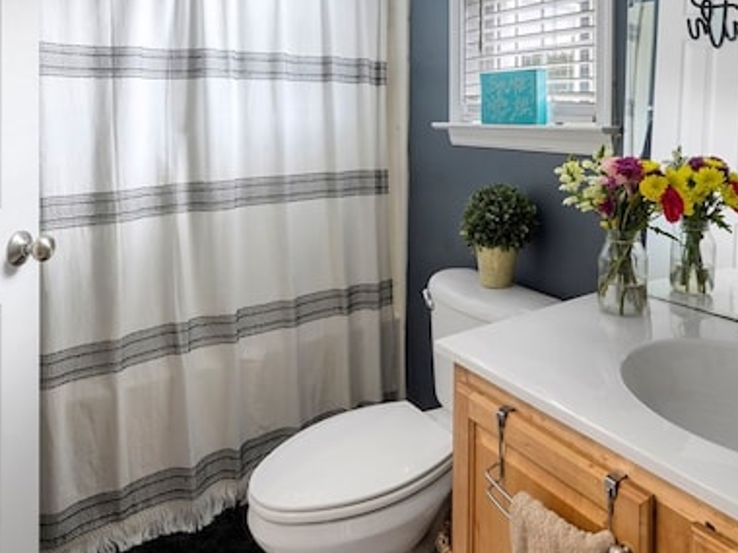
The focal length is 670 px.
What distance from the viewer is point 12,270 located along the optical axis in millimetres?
1349

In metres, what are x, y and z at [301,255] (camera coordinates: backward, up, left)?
(-2.15, 0.07, 0.21)

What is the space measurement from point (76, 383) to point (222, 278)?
0.46 meters

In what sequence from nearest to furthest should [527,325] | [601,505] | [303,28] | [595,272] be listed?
[601,505] < [527,325] < [595,272] < [303,28]

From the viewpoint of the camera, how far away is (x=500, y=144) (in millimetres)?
1821

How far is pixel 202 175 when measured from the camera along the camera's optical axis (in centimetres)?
194

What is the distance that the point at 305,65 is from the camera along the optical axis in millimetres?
2058

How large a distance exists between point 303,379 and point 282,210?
557 millimetres

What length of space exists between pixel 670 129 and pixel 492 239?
53cm

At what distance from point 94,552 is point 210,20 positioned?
1461 mm

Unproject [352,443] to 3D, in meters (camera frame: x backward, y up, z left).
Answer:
(-1.59, -0.38, 0.03)

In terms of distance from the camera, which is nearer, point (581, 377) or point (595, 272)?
point (581, 377)

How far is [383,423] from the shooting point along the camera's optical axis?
5.45ft

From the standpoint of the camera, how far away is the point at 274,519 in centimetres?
140

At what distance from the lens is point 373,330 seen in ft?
7.56

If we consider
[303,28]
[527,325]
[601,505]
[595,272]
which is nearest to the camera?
[601,505]

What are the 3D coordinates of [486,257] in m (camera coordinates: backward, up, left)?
(-1.74, 0.05, -0.31)

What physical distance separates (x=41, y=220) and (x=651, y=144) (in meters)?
1.45

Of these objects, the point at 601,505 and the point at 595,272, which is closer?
the point at 601,505

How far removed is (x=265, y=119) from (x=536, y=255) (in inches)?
35.1

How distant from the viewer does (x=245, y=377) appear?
2109mm

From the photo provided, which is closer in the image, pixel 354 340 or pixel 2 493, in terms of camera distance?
pixel 2 493

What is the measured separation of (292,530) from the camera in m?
1.40
